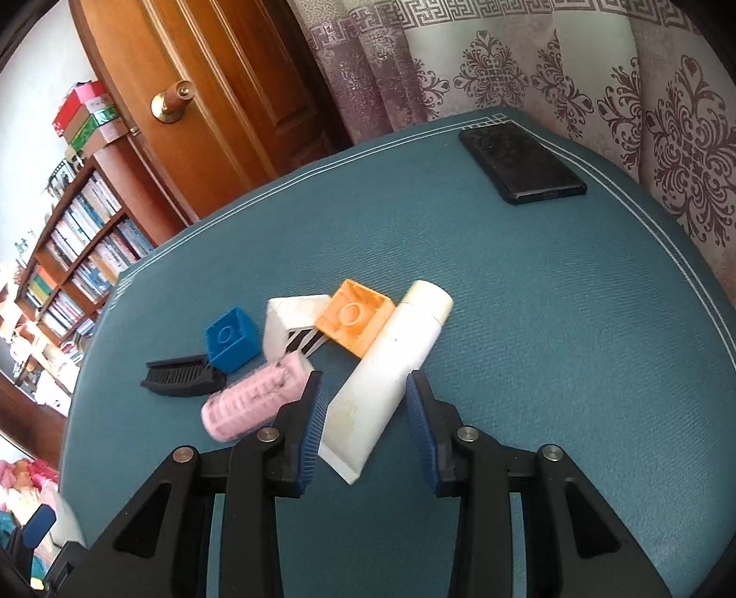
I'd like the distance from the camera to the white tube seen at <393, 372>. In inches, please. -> 4.8 inches.
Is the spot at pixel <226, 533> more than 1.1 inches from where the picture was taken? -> Yes.
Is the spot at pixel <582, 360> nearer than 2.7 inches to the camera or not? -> No.
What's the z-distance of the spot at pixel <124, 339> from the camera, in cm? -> 27.9 centimetres.
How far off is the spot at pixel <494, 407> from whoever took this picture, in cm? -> 11.6 centimetres.
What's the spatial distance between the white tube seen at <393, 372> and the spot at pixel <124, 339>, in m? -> 0.367 metres.
